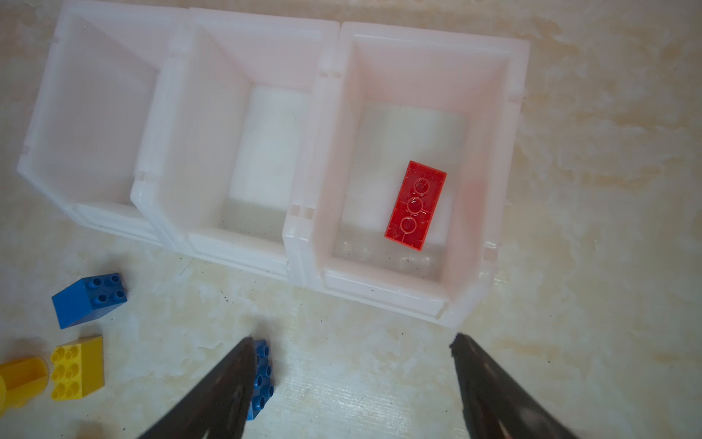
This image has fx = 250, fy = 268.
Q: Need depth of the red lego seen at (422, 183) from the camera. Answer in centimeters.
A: Approximately 20.3 centimeters.
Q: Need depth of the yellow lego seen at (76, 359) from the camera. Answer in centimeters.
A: Approximately 24.2 centimeters.
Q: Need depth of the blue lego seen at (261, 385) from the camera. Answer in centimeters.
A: Approximately 21.9 centimeters.
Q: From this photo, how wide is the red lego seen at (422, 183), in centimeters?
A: Approximately 3.1 centimeters.
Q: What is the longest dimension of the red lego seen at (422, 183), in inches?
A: Approximately 2.5 inches.
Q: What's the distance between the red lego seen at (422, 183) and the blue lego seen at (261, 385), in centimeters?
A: Approximately 21.7 centimeters.
